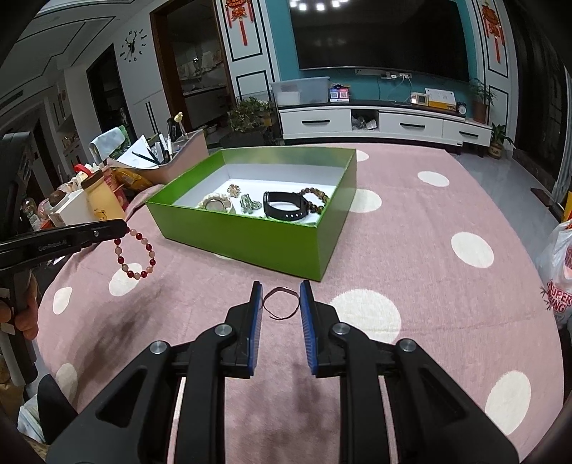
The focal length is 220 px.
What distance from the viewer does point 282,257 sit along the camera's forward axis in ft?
0.736

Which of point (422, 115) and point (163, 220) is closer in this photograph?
point (163, 220)

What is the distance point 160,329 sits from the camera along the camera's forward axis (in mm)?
201

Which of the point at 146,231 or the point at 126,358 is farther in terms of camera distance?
the point at 146,231

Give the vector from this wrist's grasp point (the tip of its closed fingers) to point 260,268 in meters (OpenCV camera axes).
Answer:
(-0.028, 0.006, 0.126)

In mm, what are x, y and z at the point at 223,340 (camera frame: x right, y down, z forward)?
(-22, 40, 72)

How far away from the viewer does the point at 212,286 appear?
0.799 ft

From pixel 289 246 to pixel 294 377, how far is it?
0.120 m

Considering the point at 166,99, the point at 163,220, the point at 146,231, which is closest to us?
the point at 163,220

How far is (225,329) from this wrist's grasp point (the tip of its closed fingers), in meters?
0.057

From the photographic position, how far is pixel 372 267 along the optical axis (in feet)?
0.749

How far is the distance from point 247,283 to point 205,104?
3611 mm

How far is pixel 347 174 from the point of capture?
0.265 meters

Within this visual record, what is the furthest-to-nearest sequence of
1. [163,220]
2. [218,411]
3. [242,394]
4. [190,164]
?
[190,164] → [163,220] → [242,394] → [218,411]

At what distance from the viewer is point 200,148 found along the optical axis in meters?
0.570

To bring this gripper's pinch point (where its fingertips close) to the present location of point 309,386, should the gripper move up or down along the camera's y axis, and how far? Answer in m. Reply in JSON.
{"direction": "down", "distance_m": 0.087}

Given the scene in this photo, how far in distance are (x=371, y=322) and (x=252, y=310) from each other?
5.38 inches

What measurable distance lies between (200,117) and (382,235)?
11.383 feet

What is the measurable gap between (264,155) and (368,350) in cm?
38.3

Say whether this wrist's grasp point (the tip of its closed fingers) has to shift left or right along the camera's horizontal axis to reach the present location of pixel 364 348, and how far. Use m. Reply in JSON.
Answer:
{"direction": "right", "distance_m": 0.027}

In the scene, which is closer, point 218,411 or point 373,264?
point 218,411

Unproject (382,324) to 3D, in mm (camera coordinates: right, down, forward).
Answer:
(91, 85, 174)

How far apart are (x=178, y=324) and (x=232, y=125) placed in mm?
2066

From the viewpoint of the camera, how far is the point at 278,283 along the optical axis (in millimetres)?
234

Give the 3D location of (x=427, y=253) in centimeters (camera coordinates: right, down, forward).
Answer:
(17.5, 2.6, 22.5)

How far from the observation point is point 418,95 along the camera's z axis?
144.2cm

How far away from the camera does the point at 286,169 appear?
1.287 feet
